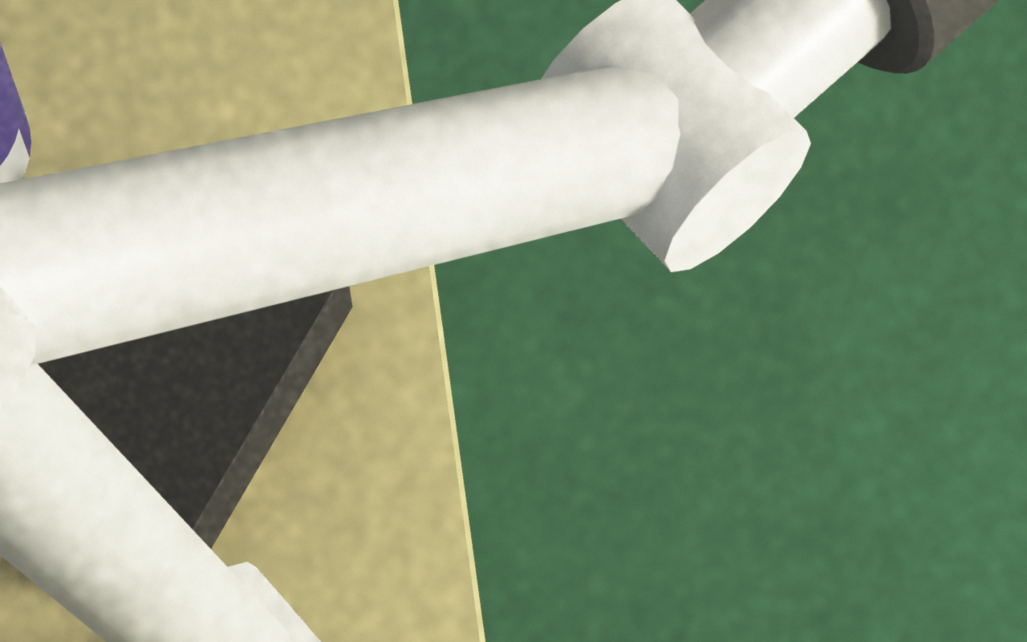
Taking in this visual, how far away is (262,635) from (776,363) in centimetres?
91.6

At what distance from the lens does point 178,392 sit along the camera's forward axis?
119.0 centimetres

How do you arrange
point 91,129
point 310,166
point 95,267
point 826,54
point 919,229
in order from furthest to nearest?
point 919,229, point 91,129, point 826,54, point 310,166, point 95,267

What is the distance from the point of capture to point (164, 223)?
2.375ft

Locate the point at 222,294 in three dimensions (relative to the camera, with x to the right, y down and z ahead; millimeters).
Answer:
(-68, -6, 743)

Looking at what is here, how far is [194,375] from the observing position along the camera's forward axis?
1.192 meters

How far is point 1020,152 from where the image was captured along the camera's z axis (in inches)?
76.44

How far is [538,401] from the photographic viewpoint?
1883 mm

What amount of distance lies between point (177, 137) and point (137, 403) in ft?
0.439

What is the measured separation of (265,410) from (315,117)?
14.4 centimetres

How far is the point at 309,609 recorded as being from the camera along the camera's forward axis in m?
1.195

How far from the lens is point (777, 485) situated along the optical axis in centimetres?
186.0

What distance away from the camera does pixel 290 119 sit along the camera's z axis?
1274 mm

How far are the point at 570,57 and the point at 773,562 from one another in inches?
39.37

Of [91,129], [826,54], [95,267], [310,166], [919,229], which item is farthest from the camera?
[919,229]

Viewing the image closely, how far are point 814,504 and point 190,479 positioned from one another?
2.437 feet

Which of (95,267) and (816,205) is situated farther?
(816,205)

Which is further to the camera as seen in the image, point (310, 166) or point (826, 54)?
point (826, 54)

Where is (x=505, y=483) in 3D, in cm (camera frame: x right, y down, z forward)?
(-0.5, 9.6, 186.3)

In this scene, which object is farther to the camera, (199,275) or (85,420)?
(85,420)

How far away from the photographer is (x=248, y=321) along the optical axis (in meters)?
1.201

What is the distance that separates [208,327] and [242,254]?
462 millimetres

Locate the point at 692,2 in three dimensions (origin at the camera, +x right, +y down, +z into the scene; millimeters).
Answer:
(112, -200, 1985)
